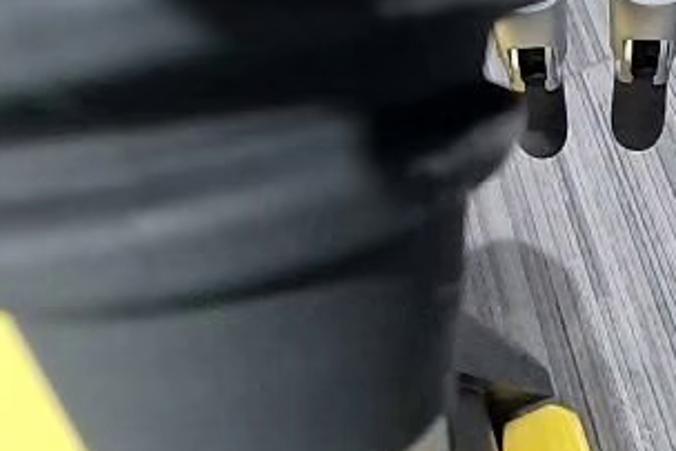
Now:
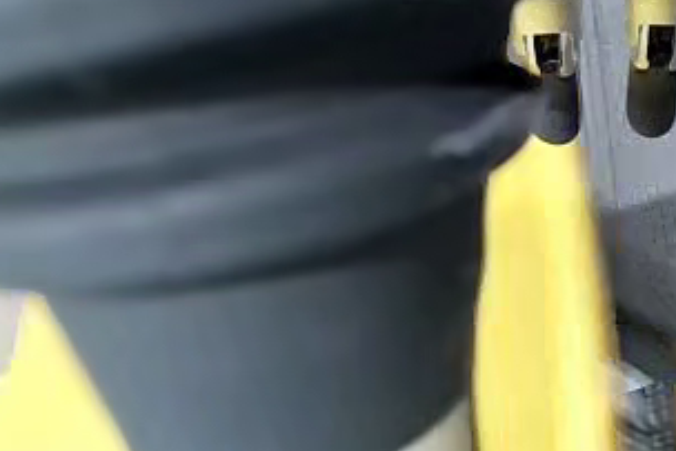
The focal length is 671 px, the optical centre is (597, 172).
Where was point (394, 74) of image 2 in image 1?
on the gripper
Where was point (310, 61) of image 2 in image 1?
on the gripper
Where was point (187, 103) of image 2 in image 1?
on the gripper
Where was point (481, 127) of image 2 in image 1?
on the gripper
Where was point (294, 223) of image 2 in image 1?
on the gripper
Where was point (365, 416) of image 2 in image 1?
on the gripper
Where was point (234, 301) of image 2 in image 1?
on the gripper
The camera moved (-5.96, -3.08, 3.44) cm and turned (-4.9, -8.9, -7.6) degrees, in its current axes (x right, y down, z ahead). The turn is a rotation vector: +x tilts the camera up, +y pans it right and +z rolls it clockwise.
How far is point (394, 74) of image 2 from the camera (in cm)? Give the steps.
Same point in image 1: it moves with the camera, so can't triangulate
Estimated depth ≈ 5.2 cm
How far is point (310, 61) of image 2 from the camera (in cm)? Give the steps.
Same point in image 1: it moves with the camera, so can't triangulate
Estimated depth ≈ 4.8 cm
